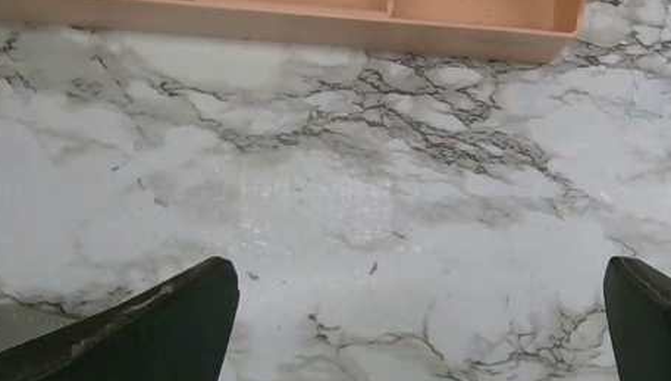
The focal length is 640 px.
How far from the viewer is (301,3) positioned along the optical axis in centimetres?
28.8

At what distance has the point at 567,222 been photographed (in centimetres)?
29.6

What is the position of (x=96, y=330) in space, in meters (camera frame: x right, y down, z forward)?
(-0.036, 0.021, 0.105)

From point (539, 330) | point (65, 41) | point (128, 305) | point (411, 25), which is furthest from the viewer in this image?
point (65, 41)

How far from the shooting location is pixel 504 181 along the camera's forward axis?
0.984ft

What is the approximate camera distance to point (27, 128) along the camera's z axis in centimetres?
32.0

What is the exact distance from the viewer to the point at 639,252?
0.956 feet

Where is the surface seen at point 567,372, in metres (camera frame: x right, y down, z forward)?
(0.111, 0.088, 0.290)

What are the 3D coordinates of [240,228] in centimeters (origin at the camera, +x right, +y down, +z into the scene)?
(-4.2, 1.8, 30.8)

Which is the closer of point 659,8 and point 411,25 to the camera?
point 411,25

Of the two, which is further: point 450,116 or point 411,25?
point 450,116

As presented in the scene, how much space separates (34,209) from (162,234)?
0.06 meters

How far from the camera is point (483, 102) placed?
11.97 inches

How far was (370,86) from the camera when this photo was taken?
0.31 metres

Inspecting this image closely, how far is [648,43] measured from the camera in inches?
11.80

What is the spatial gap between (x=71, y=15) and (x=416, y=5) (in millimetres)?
156

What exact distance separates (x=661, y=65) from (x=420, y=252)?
0.507ft

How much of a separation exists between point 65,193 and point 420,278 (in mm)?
167

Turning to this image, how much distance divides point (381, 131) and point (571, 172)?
9.5 centimetres

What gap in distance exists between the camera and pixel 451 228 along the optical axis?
30.0 cm

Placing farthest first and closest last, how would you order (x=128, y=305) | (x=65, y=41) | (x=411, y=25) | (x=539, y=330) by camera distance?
(x=65, y=41)
(x=539, y=330)
(x=411, y=25)
(x=128, y=305)

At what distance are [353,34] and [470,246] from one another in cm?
11.2

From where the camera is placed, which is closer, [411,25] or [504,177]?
[411,25]
